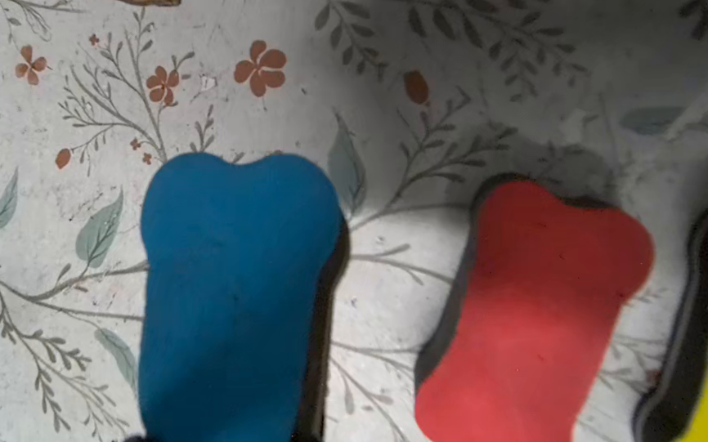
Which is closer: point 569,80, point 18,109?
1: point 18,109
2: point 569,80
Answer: 2
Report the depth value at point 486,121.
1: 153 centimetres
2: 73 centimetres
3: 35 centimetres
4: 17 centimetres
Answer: 4
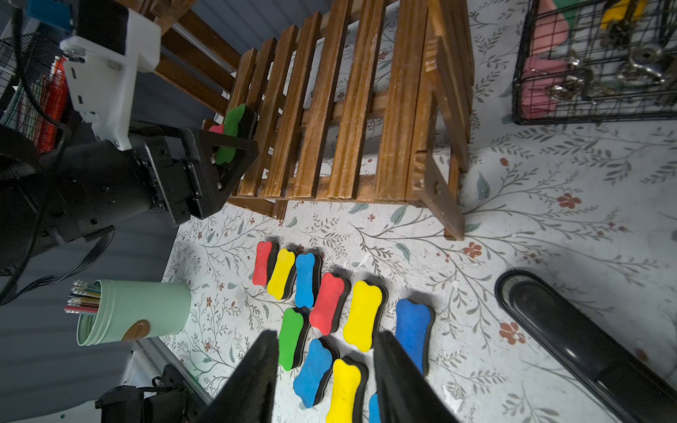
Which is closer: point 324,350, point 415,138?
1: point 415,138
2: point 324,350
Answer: 1
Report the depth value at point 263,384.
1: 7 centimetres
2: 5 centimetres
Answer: 1
